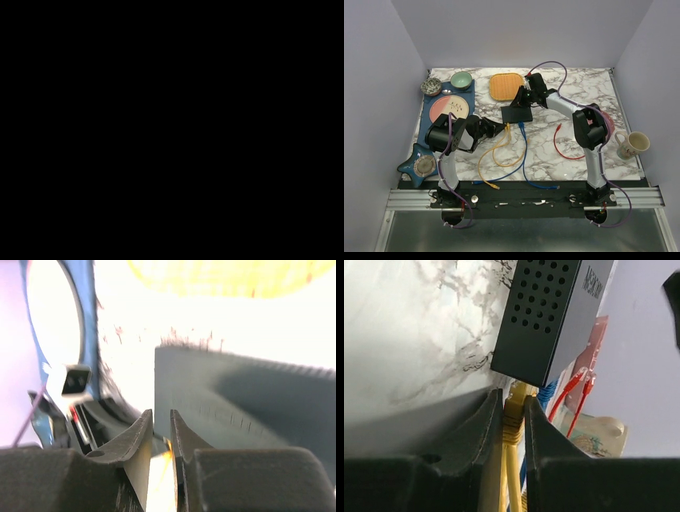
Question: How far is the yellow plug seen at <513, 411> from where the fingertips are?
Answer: about 0.4 in

